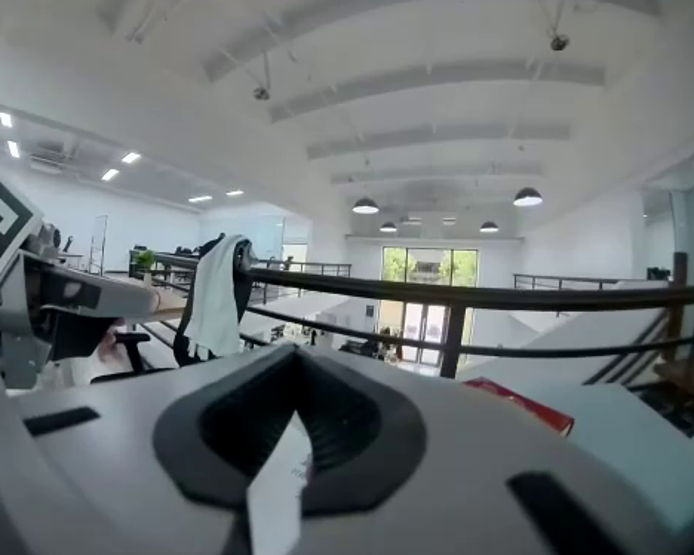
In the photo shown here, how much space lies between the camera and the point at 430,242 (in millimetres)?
6052

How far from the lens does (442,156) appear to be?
14.093 feet

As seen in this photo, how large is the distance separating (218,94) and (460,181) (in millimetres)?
5478

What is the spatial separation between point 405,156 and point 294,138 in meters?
2.437

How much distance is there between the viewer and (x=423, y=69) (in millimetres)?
2264

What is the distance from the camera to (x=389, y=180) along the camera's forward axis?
5139 mm

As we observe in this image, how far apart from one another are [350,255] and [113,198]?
6513mm

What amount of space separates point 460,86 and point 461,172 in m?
2.303

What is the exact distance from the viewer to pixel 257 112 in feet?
9.541

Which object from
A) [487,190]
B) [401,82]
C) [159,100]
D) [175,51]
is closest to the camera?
[175,51]

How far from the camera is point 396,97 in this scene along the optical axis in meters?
2.830

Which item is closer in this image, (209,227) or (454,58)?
(454,58)

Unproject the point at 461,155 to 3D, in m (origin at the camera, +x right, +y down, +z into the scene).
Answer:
(2.523, -2.454, 4.157)

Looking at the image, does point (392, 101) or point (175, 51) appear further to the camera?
point (392, 101)

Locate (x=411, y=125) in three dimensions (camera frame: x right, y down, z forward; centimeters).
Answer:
(129.4, -272.2, 355.4)

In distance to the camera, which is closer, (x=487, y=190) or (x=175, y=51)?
(x=175, y=51)

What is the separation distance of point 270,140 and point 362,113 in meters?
1.776

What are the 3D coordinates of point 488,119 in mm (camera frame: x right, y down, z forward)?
(2626, -2607, 3128)

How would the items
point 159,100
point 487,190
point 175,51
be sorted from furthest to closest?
point 487,190 → point 159,100 → point 175,51

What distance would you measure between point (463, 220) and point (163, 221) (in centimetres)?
807.5

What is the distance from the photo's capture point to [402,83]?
247.2 centimetres

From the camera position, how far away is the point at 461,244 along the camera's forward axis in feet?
19.735

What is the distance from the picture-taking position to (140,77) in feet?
4.331
